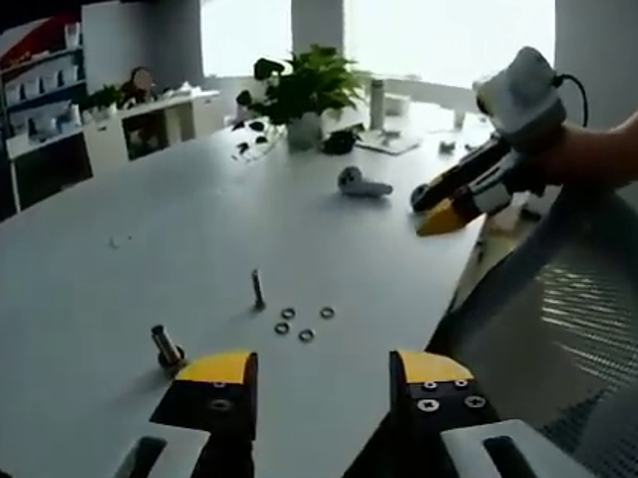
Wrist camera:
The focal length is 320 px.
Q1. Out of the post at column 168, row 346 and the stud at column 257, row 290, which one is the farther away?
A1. Farther: the stud

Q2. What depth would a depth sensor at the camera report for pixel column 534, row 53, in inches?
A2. I'd estimate 6.9 inches.

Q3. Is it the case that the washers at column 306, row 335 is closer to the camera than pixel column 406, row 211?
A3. Yes

